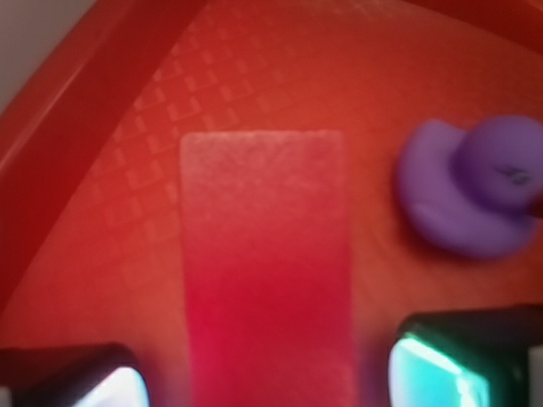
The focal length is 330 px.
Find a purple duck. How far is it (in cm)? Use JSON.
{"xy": [475, 188], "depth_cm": 6.7}
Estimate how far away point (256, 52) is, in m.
0.101
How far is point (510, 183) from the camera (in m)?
0.063
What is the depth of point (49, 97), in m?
0.078
